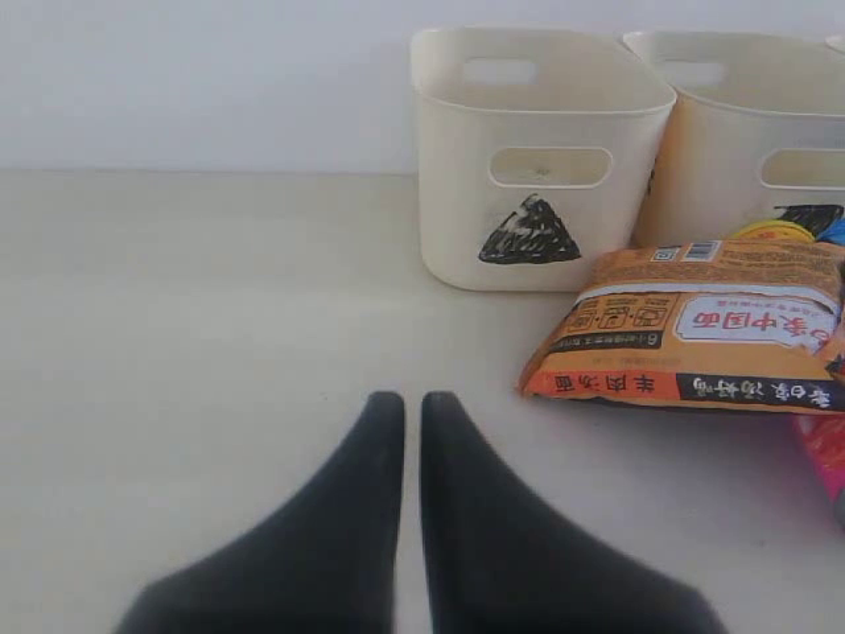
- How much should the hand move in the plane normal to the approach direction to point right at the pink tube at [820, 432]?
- 20.2 centimeters right / 11.4 centimeters down
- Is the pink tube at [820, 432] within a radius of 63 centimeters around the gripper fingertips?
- Yes
